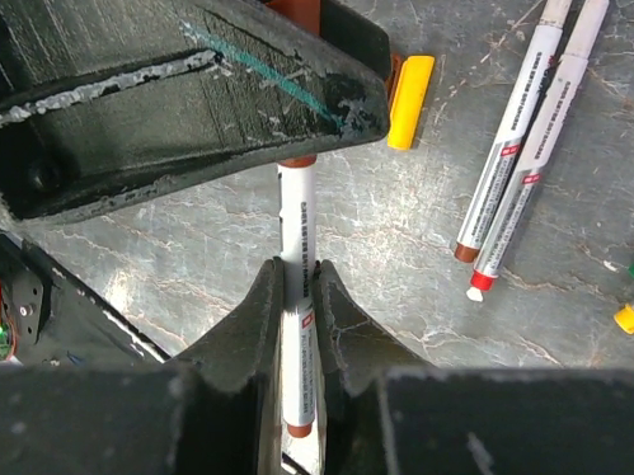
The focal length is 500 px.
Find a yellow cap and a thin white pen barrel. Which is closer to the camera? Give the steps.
Yellow cap: at (414, 75), depth ≈ 21.4 cm
Thin white pen barrel: at (296, 180), depth ≈ 12.7 cm
Depths: 12.7 < 21.4
Closer: thin white pen barrel
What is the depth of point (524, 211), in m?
0.205
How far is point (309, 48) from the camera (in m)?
0.090
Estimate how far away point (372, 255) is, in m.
0.249
